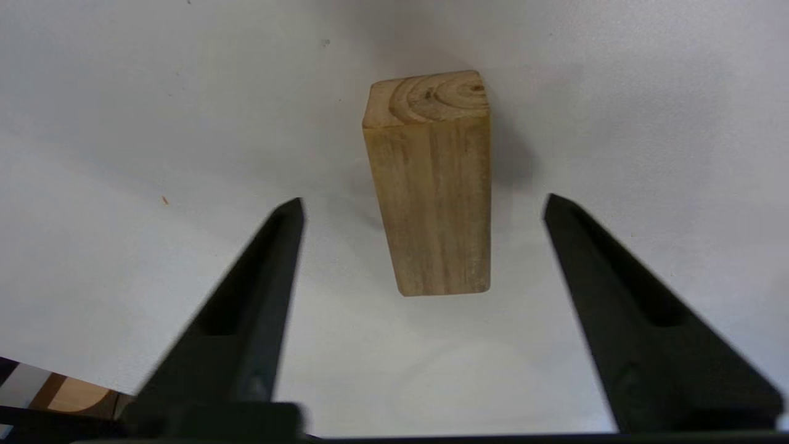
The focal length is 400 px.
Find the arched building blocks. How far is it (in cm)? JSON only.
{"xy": [432, 184], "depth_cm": 10.0}
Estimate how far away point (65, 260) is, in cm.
16.3
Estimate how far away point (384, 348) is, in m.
0.20
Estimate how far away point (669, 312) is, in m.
0.08
